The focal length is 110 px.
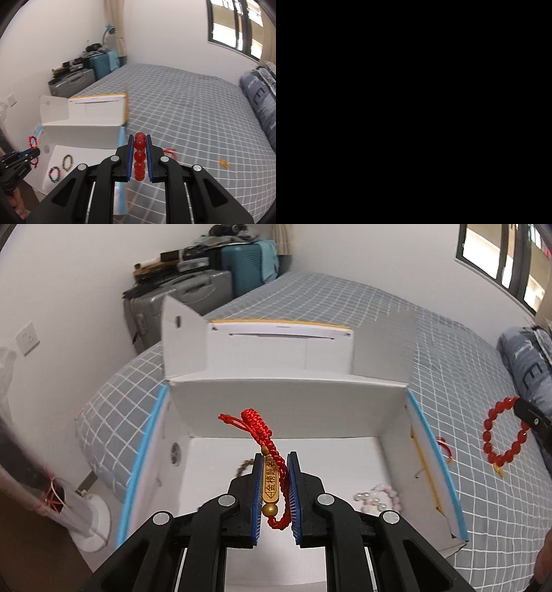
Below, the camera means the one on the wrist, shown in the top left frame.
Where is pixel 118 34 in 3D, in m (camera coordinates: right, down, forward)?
(-0.270, -0.914, 0.988)

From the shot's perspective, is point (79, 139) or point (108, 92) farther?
point (108, 92)

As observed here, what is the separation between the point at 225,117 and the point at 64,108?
0.934 meters

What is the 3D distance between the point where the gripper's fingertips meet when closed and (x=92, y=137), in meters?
0.251

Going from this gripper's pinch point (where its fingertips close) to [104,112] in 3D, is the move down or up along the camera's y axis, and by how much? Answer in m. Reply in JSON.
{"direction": "up", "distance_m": 0.036}

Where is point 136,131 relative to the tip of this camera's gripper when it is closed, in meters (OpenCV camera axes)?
(-0.018, 0.042, 0.310)

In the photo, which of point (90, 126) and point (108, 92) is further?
point (108, 92)

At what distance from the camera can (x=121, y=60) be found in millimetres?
1256

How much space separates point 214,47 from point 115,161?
1.243m

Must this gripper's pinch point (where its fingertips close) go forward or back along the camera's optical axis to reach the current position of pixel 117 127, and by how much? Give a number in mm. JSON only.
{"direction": "forward", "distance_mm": 163}

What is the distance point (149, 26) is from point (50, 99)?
118.8 centimetres

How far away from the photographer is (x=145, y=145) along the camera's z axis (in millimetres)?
112

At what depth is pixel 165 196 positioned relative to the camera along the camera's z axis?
226mm

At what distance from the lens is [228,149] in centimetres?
32.6

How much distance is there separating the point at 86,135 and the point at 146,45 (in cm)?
116.7

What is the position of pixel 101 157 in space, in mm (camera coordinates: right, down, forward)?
(-138, 156, 331)

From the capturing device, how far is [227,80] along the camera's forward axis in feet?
2.794

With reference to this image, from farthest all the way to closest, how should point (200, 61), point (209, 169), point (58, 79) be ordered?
point (200, 61), point (58, 79), point (209, 169)

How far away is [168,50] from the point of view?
100.0 cm

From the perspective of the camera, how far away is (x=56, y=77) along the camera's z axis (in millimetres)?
701

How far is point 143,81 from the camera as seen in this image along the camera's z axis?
89.9 cm

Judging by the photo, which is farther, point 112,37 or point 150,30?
point 112,37

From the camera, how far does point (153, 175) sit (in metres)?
0.066

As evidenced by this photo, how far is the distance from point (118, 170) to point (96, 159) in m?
0.311

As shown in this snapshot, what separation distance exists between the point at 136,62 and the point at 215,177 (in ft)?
4.473

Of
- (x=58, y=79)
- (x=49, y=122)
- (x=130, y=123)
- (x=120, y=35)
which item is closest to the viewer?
(x=49, y=122)

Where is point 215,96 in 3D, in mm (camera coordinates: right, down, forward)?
(612, -132, 706)
